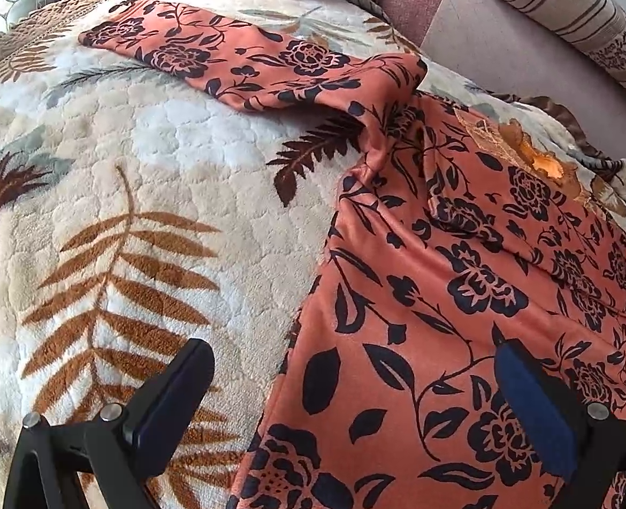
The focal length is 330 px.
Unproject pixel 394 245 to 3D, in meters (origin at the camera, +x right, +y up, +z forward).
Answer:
(0.052, 0.006, 0.205)

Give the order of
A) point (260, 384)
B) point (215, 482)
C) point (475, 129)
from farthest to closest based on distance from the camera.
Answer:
point (475, 129) > point (260, 384) > point (215, 482)

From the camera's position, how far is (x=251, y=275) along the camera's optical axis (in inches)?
6.86

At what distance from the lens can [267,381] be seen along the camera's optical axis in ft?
0.484

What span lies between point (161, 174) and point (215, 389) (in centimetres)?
13.2

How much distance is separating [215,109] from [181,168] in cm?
6.9

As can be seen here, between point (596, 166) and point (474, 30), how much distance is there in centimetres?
33.6

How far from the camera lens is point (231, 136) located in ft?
0.730

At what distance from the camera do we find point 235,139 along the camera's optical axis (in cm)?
22.1

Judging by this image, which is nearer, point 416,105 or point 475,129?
point 416,105

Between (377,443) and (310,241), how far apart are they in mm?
120

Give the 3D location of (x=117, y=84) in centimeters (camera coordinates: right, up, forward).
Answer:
(-17.4, 14.3, 22.0)

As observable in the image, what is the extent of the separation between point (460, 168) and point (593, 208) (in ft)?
0.940

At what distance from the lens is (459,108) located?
338 mm

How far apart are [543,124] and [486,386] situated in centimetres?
50.8

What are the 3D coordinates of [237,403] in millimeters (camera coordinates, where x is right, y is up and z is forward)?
(-36, -68, 137)

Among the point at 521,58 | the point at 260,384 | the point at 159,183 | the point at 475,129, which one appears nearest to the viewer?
the point at 260,384

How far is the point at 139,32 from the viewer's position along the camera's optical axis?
26.2 cm

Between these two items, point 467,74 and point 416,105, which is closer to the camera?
point 416,105

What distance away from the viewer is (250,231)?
0.621 ft

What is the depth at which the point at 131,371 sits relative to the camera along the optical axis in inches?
4.96

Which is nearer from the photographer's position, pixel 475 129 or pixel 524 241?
pixel 524 241

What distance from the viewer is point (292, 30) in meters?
0.348
